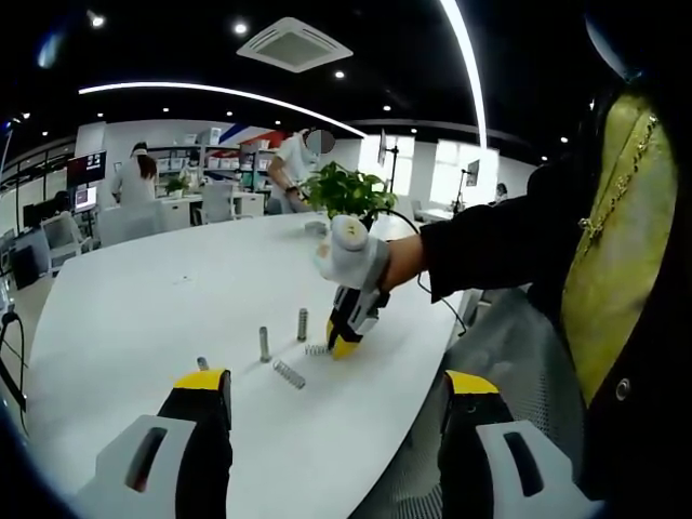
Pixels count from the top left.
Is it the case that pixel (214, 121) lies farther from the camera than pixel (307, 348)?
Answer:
Yes
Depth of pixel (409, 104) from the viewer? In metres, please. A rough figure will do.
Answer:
~3.3 m
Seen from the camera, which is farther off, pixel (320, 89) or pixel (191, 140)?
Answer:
Pixel (191, 140)
